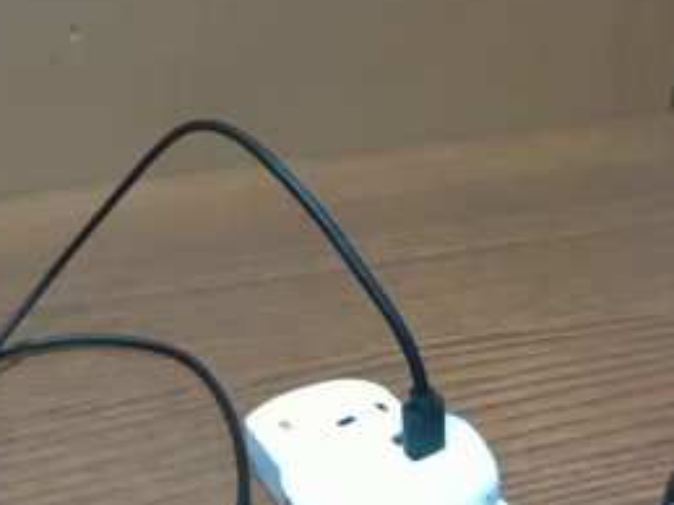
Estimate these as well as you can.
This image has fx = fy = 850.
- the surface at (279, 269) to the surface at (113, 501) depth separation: 15.4 cm.
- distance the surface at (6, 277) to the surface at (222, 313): 14.2 cm.
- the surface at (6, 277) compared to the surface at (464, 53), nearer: The surface at (6, 277).
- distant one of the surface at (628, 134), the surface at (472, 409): The surface at (628, 134).
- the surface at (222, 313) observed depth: 45.5 cm.
